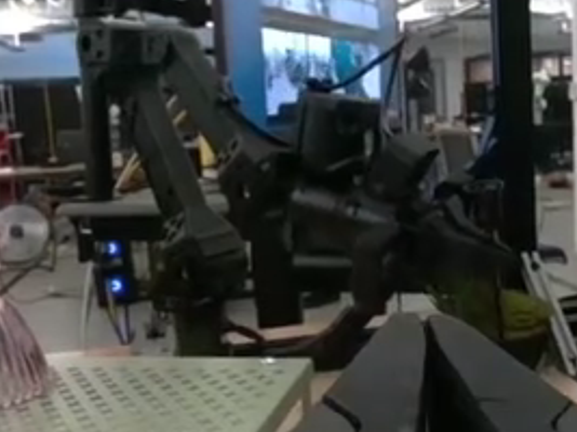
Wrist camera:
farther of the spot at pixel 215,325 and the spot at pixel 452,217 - the spot at pixel 215,325
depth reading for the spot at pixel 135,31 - 0.75 m
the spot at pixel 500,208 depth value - 0.77 m
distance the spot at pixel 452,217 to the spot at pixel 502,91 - 0.24 m
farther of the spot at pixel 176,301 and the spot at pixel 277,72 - the spot at pixel 277,72
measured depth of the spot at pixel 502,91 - 0.77 m
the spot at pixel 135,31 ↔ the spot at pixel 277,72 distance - 0.30 m
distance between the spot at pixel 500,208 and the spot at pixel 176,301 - 0.37 m
